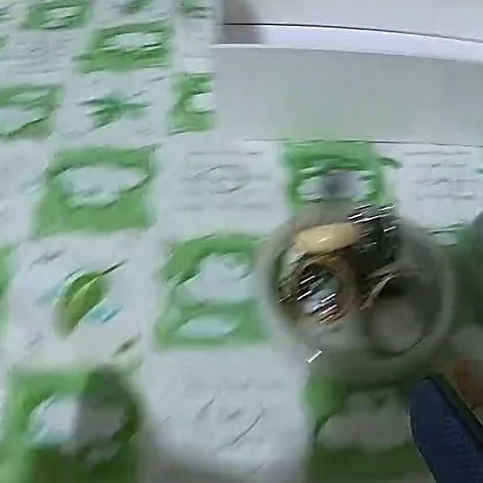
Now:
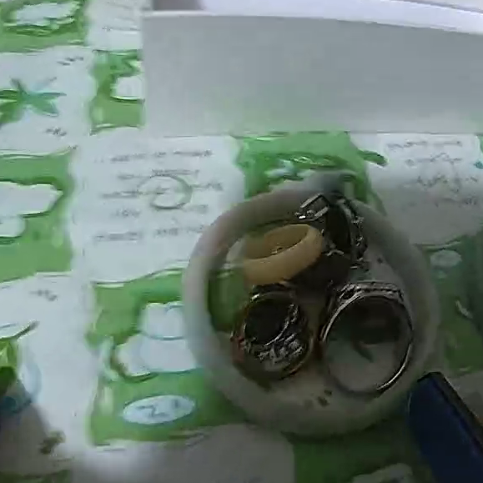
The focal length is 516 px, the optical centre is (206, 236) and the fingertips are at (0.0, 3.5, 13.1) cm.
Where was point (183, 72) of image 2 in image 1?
[246, 92]
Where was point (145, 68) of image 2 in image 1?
[215, 88]
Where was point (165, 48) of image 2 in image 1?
[232, 73]
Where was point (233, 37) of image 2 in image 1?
[288, 66]
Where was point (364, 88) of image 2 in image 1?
[384, 107]
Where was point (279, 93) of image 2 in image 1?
[319, 109]
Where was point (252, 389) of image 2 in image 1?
[283, 322]
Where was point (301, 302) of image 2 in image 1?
[338, 273]
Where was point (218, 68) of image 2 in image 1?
[273, 89]
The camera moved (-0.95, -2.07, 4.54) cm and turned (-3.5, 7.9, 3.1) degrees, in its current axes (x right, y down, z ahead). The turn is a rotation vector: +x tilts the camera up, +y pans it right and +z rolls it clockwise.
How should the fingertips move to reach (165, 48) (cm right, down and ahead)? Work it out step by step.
Match in image 1: (232, 73)
Lens distortion: too large to triangulate
Depth ~ 13.2 cm
Right of the camera ~ -1.1 cm
Down from the camera ~ -5.0 cm
Offset = (right, down, depth) - fingertips = (-1.1, -5.0, 13.2) - (0.0, 3.5, 13.1) = (-1.1, -8.5, 0.1) cm
Between the fingers? no
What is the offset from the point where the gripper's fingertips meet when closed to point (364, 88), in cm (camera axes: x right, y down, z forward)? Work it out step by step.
Match in image 1: (384, 107)
Lens distortion: large, but it mostly cancels out here
With the camera's turn undone = (384, 107) rotated by (3.5, -7.9, -3.1) degrees = (302, 71)
Shift in x = 302 - 364 = -62 px
Pixels from centre = 302 - 206 = 96 px
Depth = (focal length * move right - pixels from centre * move ahead) / shift = (516 * (-0.95) - 96 * 4.54) / (-62) = (-490.2 - 435.84) / (-62) = -926.04 / (-62) = 14.9 cm
Right of the camera ~ 4.9 cm
Down from the camera ~ -4.5 cm
Offset = (right, down, depth) - fingertips = (4.9, -4.5, 14.9) - (0.0, 3.5, 13.1) = (4.9, -8.0, 1.8) cm
Between the fingers? no
